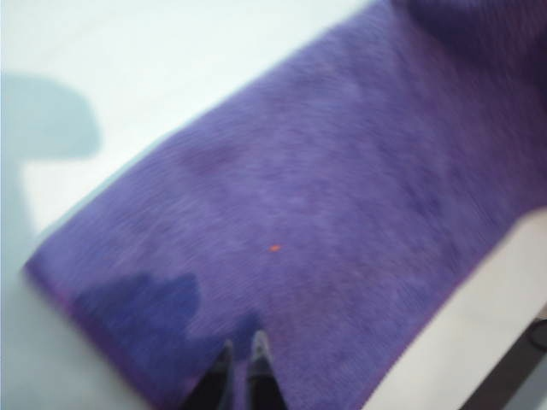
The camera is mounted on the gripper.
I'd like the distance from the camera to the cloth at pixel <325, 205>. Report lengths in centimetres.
17.6 centimetres.
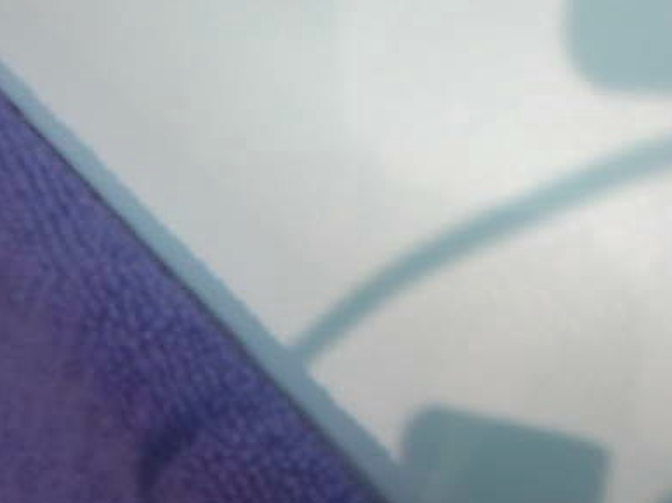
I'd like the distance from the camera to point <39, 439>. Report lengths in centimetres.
12.9 centimetres.
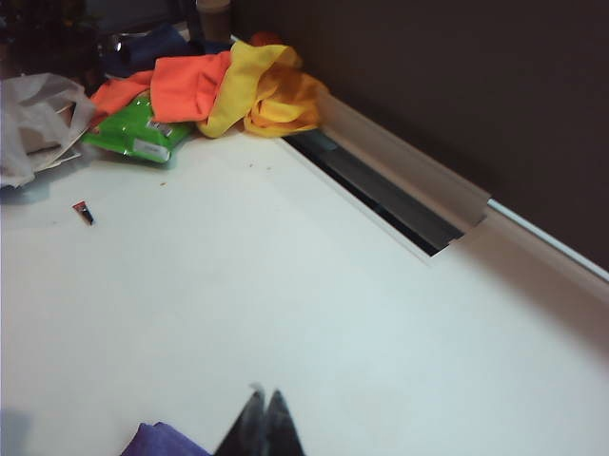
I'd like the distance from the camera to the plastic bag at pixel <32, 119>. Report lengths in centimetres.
62.8 centimetres.
